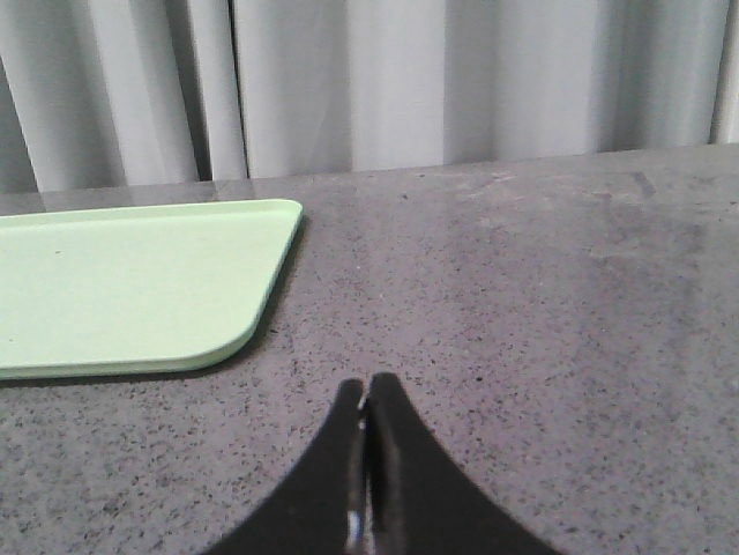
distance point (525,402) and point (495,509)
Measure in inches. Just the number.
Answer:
7.9
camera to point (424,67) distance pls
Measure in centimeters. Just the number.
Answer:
62.2
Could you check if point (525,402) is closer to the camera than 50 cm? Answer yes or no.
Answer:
Yes.
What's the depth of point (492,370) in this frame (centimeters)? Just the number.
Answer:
28.3
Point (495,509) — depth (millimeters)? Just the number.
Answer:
69
